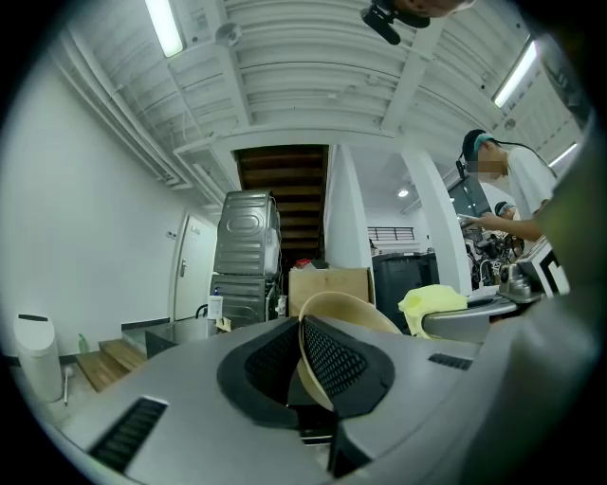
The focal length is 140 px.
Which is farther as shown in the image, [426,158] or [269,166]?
[269,166]

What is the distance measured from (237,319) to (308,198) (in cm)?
185.4

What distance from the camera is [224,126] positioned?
132.6 centimetres

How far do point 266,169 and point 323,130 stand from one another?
97.8 centimetres

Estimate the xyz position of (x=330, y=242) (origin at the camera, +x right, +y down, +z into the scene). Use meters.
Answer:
(0.446, 0.005, 2.342)

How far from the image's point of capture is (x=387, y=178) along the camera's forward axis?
7.567 ft

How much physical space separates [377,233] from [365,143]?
90.64 inches

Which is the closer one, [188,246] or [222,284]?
[222,284]

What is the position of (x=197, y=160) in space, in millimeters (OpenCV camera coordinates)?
(-1524, -1188, 1619)

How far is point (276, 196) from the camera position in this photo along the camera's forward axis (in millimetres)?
2088

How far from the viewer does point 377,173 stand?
86.92 inches

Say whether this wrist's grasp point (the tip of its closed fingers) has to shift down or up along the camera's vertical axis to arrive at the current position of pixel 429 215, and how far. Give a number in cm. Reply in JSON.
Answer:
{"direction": "up", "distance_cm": 34.1}

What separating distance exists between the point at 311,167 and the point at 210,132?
1447mm

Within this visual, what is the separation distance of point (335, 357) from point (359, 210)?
1.33 meters

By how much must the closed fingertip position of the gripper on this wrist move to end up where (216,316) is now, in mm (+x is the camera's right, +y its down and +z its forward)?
(-524, 390, 611)

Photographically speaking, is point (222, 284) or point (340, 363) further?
point (222, 284)

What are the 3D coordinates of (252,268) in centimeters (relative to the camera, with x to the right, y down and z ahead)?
(-42.0, 21.5, 113.8)

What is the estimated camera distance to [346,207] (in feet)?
4.82

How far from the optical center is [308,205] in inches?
87.87

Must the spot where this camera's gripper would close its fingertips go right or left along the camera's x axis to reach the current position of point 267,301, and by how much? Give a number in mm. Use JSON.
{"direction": "left", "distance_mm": 293}

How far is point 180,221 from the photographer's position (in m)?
2.10

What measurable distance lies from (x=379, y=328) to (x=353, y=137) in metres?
1.89

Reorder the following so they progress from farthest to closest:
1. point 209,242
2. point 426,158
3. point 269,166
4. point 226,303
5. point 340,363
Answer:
point 209,242, point 269,166, point 426,158, point 226,303, point 340,363

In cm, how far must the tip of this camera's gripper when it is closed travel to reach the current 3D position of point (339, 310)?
4.3

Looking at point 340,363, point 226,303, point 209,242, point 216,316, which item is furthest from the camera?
point 209,242

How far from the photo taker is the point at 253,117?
1.31 meters

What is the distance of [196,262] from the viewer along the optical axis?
253.6cm
